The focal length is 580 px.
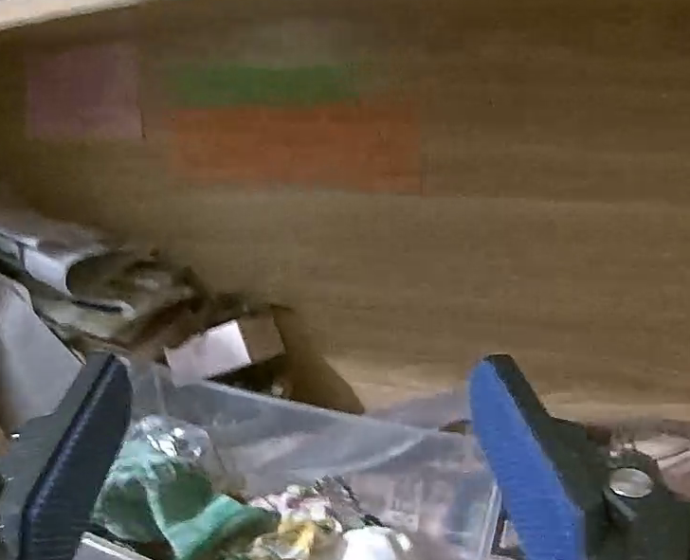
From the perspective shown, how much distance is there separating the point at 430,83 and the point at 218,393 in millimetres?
268

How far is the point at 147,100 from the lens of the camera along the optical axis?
0.458 m

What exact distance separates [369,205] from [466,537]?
0.250 m

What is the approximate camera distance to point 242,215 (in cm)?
47.2

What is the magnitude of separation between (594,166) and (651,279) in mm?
96

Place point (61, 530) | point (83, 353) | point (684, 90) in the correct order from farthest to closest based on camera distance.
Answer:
point (83, 353) → point (684, 90) → point (61, 530)

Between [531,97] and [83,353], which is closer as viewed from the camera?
[531,97]

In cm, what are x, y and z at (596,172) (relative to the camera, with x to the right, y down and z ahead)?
(17.7, -7.1, 37.9)

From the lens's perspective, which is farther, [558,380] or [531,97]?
[558,380]

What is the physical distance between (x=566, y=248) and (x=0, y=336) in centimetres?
42.9

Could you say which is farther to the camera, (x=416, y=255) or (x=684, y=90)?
(x=416, y=255)

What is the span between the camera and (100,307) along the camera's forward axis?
16.68 inches

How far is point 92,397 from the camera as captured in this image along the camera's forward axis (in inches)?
3.84

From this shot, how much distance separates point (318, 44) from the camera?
401mm

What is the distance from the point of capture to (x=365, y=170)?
0.429 m

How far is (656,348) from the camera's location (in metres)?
0.410

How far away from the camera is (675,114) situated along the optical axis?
1.133ft

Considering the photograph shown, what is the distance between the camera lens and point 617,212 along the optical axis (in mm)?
384

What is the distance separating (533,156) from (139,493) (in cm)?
32.7

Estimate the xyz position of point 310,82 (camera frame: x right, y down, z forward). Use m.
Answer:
(-0.025, -0.145, 0.415)

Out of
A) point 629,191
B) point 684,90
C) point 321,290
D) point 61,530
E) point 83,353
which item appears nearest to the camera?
point 61,530

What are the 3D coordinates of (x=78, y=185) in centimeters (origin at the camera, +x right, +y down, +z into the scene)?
(-25.3, -8.7, 51.1)

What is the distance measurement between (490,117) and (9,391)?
1.339 ft
